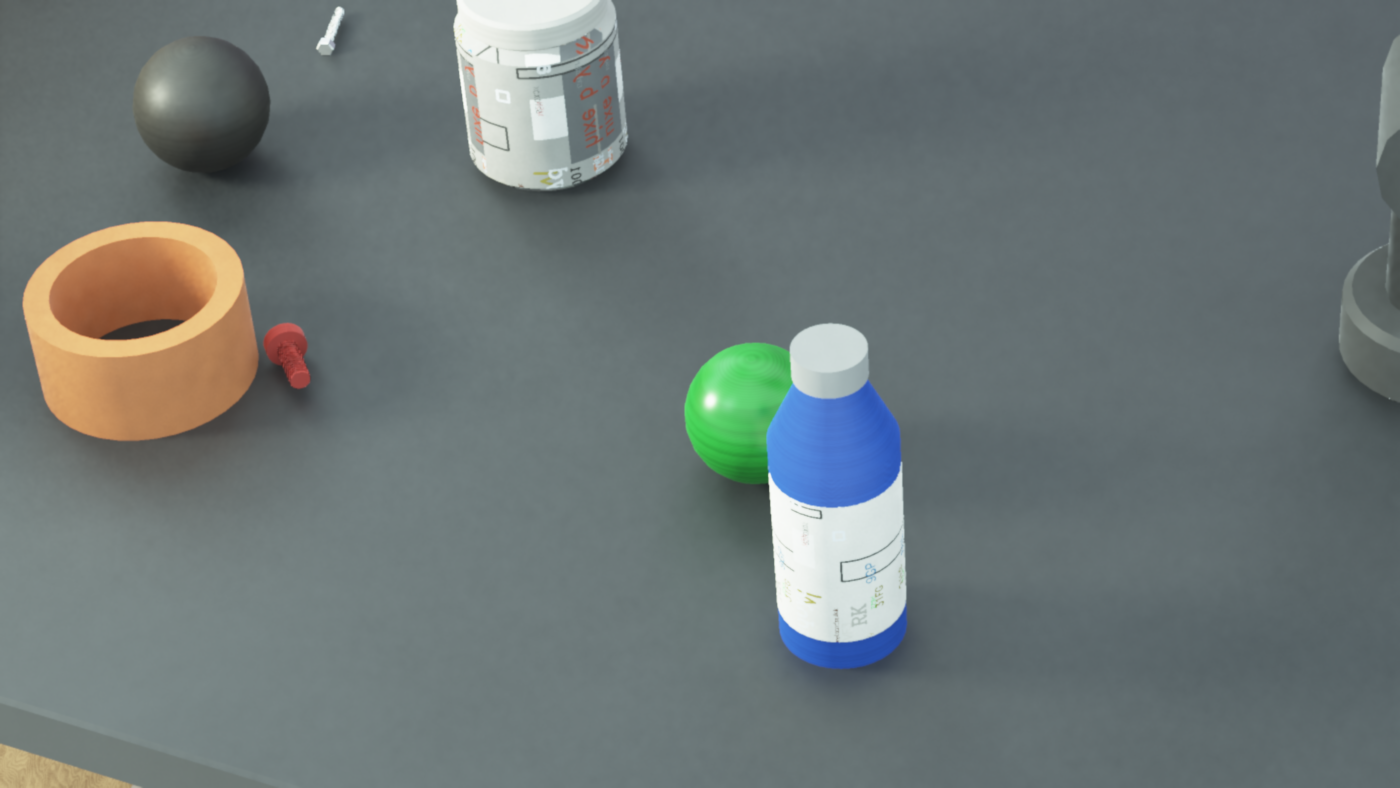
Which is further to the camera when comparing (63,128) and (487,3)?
(63,128)

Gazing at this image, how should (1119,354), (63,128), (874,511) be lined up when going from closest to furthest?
(874,511) < (1119,354) < (63,128)

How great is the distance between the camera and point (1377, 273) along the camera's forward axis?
59.95 inches

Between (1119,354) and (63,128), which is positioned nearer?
(1119,354)

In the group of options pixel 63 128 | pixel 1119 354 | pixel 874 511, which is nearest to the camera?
pixel 874 511

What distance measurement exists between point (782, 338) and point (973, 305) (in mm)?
90

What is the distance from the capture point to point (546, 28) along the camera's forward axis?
160.8cm

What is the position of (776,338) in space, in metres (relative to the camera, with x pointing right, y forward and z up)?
(0.035, 1.571, 0.025)

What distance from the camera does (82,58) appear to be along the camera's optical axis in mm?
1786

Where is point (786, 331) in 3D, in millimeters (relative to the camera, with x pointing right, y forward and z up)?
(39, 1574, 29)

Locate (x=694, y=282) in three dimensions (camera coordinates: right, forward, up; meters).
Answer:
(-0.003, 1.607, 0.052)

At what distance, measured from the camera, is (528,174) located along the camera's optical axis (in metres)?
1.66

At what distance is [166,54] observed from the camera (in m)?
1.67

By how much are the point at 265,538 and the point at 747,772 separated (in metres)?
0.26

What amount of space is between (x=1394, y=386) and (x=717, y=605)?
314 millimetres

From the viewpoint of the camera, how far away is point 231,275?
155.4 cm

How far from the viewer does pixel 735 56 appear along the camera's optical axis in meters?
1.75

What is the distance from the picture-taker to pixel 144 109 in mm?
1664

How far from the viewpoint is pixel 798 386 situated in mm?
1331

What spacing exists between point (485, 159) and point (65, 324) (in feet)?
0.73

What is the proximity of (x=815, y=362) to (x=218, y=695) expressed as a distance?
291 millimetres

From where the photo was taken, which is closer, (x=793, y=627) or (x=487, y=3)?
(x=793, y=627)

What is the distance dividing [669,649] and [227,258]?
0.982 feet
